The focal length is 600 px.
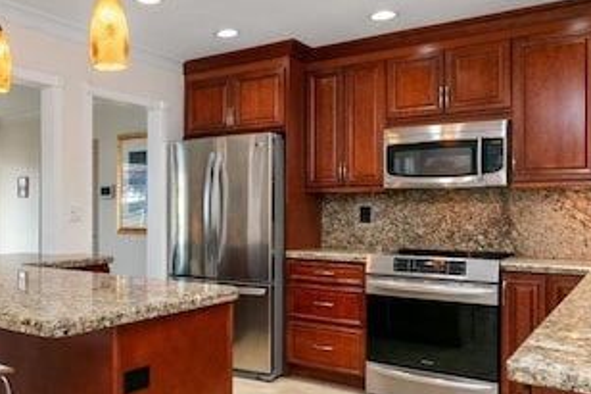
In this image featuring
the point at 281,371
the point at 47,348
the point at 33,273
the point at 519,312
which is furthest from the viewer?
the point at 281,371

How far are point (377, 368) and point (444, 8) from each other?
2.17 m

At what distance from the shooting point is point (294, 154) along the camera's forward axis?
4.36 meters

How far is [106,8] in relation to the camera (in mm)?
1984

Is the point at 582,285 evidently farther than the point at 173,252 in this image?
No

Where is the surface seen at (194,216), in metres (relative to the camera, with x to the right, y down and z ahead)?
(-0.75, 0.14, 4.37)

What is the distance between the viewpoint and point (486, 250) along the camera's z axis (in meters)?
4.25

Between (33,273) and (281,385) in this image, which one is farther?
(281,385)

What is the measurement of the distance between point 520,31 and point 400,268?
5.05ft

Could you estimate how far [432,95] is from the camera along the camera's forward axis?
13.5ft

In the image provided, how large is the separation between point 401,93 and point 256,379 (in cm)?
216

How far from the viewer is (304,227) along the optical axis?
4.49 m

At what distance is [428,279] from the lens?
148 inches

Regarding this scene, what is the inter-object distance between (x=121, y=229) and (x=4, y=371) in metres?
4.33

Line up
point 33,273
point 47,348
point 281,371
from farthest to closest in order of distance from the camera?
point 281,371
point 33,273
point 47,348

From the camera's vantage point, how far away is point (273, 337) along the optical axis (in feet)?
13.6

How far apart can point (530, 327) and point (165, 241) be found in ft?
8.00

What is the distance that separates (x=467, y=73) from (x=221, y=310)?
259cm

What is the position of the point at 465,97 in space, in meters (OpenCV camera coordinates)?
(1.01, -0.61, 4.04)

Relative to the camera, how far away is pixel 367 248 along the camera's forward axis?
4.57 m

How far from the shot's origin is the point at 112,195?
5962mm

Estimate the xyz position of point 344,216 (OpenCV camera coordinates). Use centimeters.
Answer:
(34, 15, 473)
